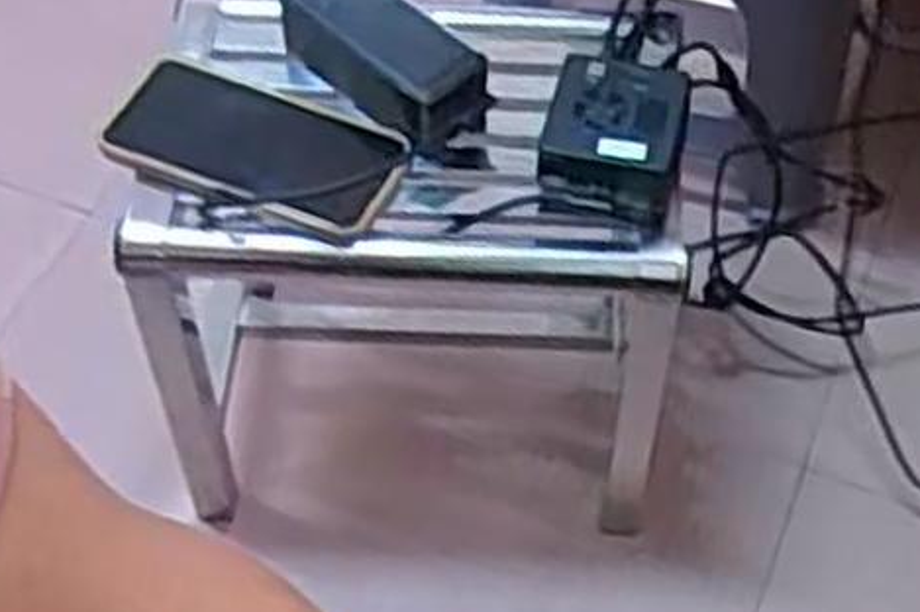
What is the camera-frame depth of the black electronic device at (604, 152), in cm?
86.1
